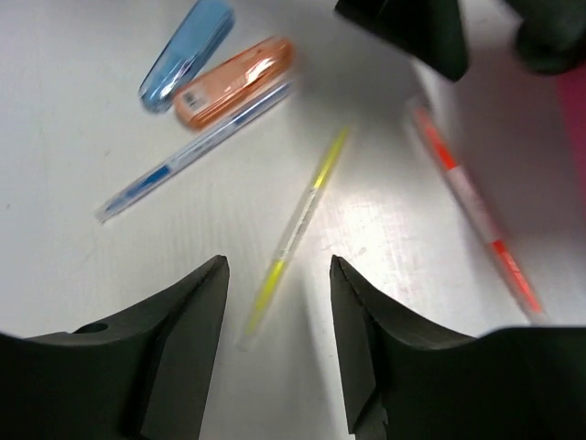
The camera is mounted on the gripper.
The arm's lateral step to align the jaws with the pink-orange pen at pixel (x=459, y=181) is 10.6 cm to the right.
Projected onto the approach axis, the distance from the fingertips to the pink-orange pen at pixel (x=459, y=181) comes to 7.6 cm.
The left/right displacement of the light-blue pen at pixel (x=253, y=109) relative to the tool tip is 2.0 cm to the left.
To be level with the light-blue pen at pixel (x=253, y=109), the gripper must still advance 12.2 cm.
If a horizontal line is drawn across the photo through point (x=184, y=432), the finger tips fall above it.
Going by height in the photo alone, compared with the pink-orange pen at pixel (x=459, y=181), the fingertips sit lower.
